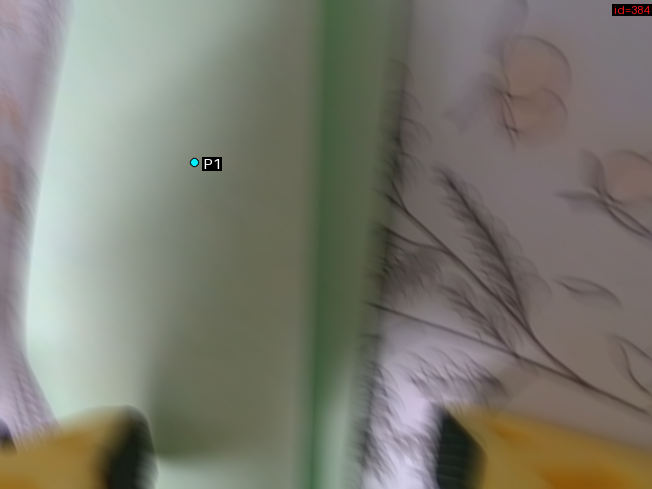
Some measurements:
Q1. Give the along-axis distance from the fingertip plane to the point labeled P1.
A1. approximately 0.7 cm

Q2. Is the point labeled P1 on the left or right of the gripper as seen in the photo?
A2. left

